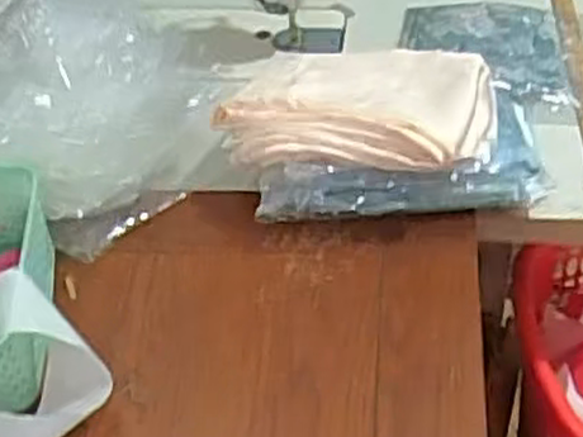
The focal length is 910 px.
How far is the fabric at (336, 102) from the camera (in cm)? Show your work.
Edge pixels: (215, 109), (494, 109)
Physical size ≈ 30.2 cm
Size in the image = 494 - 215 = 279 px
Depth = focal length * physical size / size in the image = 910 * 30.2 / 279 = 98.5 cm
